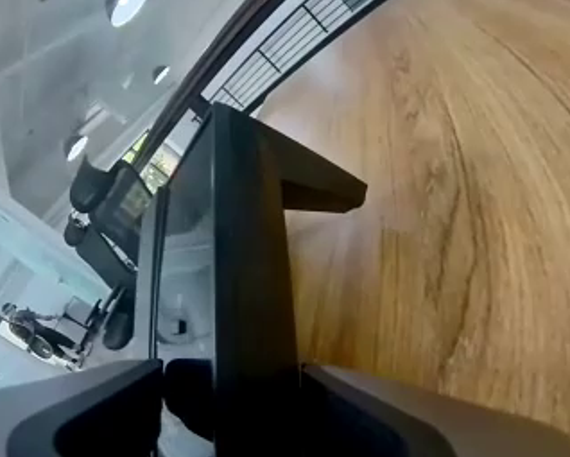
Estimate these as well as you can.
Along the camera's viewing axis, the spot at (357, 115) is 0.290m out.
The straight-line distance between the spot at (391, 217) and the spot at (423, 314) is 0.069m.
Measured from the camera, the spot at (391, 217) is 0.172m away.
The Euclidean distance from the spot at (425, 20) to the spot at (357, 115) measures 0.202m.
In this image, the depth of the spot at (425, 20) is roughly 0.314m.
